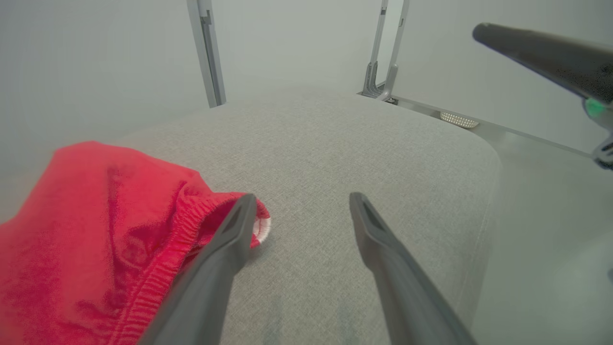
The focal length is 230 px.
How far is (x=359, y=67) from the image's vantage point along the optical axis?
1258 mm

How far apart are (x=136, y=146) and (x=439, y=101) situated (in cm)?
123.9

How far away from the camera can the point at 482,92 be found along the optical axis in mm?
984

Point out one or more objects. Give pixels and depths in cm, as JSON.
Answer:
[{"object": "garment", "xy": [110, 225], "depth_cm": 12.4}]

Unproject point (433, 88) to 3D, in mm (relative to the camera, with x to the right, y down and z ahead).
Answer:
(613, -450, 1114)

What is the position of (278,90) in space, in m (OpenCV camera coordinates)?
(-0.061, -0.206, 0.526)

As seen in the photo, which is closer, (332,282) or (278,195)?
(332,282)

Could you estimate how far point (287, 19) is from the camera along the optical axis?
810 mm

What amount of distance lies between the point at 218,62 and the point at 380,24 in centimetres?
94.2

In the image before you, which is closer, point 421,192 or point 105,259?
point 105,259

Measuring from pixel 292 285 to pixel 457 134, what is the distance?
38.2 cm

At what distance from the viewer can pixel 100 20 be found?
1.515 ft

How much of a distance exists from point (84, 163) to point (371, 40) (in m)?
1.393

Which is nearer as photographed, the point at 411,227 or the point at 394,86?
the point at 411,227

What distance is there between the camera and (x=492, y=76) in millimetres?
935

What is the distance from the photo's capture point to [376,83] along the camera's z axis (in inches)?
55.63

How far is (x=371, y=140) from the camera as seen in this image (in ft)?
1.148

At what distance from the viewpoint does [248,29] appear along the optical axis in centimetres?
72.6
